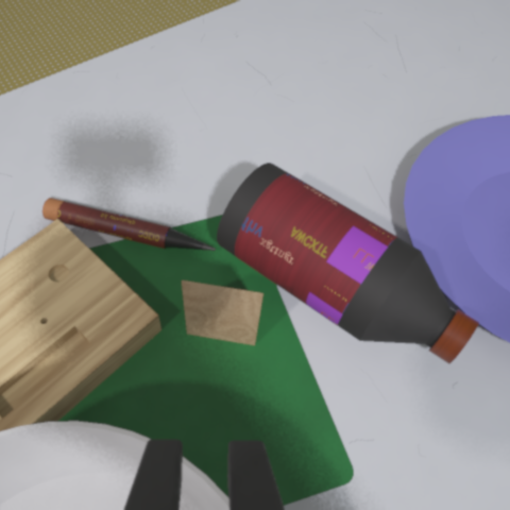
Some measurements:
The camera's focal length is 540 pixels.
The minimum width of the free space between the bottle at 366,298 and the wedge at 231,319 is 1.8 centimetres.
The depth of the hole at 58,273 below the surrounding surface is 0.4 centimetres.
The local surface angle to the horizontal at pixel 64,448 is 86°.
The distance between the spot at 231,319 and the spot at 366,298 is 7.9 centimetres.
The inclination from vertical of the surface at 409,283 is 56°.
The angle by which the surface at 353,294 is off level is 51°.
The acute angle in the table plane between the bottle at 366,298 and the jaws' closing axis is 39°.
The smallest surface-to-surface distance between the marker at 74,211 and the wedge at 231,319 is 3.6 centimetres.
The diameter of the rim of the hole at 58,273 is 1.3 centimetres.
